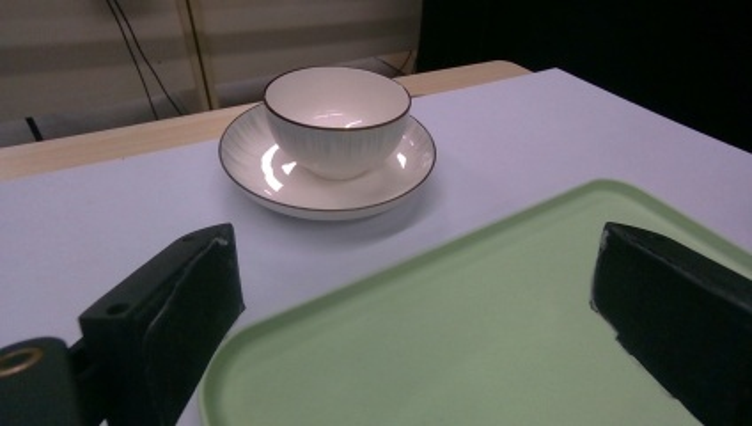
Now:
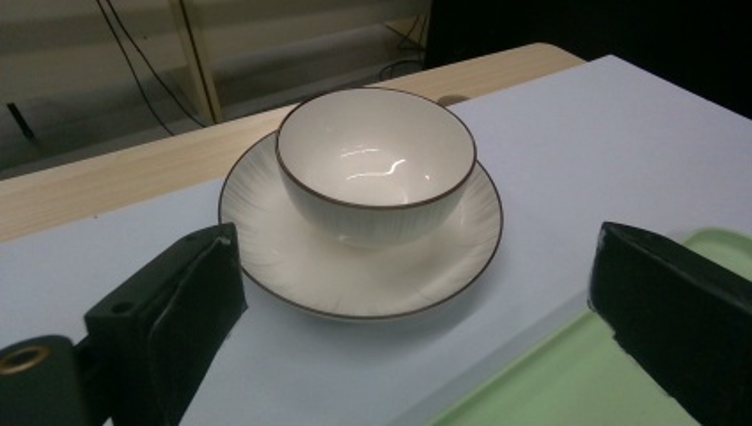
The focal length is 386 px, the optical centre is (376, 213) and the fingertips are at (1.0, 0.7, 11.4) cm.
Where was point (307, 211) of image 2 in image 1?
[284, 139]
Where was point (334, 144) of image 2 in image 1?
[309, 107]
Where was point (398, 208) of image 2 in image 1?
[347, 130]
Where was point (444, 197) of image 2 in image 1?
[382, 126]
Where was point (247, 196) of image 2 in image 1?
[241, 144]
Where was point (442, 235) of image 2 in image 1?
[391, 175]
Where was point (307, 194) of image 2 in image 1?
[282, 121]
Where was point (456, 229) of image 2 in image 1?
[402, 172]
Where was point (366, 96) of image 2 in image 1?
[336, 73]
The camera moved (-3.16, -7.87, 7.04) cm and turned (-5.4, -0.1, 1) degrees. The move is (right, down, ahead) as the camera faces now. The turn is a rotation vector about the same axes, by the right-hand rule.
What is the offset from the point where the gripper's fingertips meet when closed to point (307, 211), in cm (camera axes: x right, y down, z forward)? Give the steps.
In image 1: (284, 139)
Lens distortion: small
With the camera's turn undone = (284, 139) rotated by (5.4, 0.1, -1) degrees = (281, 102)
Parallax in y = 102 - 211 = -109 px
Pixels from centre = 102 - 213 = -111 px
Depth = (focal length * move down - pixels from centre * move ahead) / parallax = (386 * (-7.87) - (-111) * 7.04) / (-109) = (-3037.82 - (-781.44)) / (-109) = -2256.38 / (-109) = 20.7 cm
Right of the camera = (x - centre x) * depth / focal length = (307 - 376) * 20.7 / 386 = -3.7 cm
Down from the camera = (y - centre y) * depth / focal length = (211 - 213) * 20.7 / 386 = -0.1 cm
From the fingertips = (right, down, depth) - fingertips = (-3.7, -0.1, 20.7) - (1.0, 0.7, 11.4) = (-4.7, -0.8, 9.3) cm
Would closing now pinch that exact spot? no
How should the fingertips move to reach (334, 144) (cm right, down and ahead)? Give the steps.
In image 1: (309, 107)
Lens distortion: small
With the camera's turn undone = (309, 107) rotated by (5.4, 0.1, -1) degrees = (305, 68)
Parallax in y = 68 - 144 = -76 px
Pixels from centre = 68 - 213 = -145 px
Depth = (focal length * move down - pixels from centre * move ahead) / parallax = (386 * (-7.87) - (-145) * 7.04) / (-76) = (-3037.82 - (-1020.8)) / (-76) = -2017.02 / (-76) = 26.5 cm
Right of the camera = (x - centre x) * depth / focal length = (334 - 376) * 26.5 / 386 = -2.9 cm
Down from the camera = (y - centre y) * depth / focal length = (144 - 213) * 26.5 / 386 = -4.7 cm
From the fingertips = (right, down, depth) - fingertips = (-2.9, -4.7, 26.5) - (1.0, 0.7, 11.4) = (-3.9, -5.4, 15.1) cm
Would closing now pinch that exact spot? no
